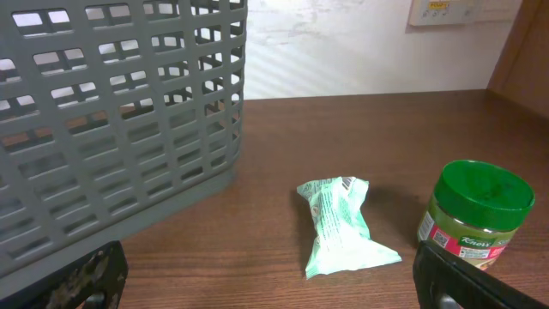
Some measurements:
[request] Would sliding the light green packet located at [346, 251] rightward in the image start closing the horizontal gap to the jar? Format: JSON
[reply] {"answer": "yes"}
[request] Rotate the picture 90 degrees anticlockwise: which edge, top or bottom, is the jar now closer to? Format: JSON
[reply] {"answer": "top"}
